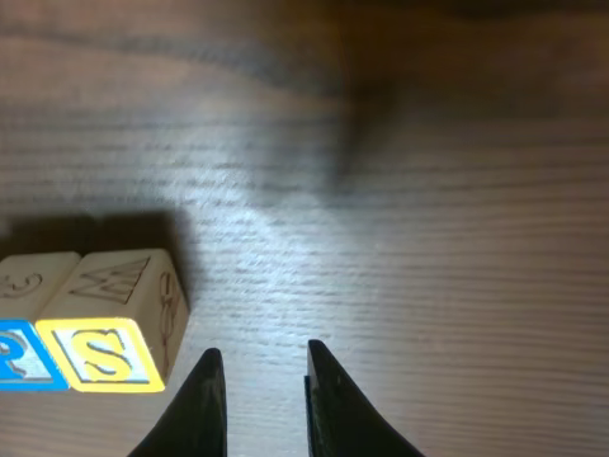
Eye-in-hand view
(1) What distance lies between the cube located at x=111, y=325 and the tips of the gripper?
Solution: 40 millimetres
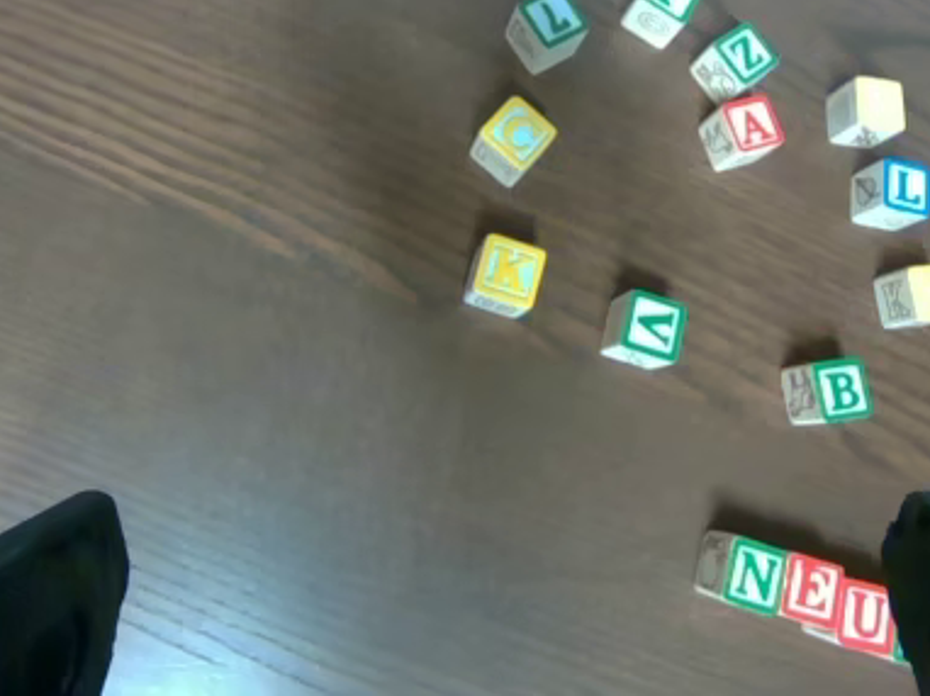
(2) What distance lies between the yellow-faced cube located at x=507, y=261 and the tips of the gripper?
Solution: 286 millimetres
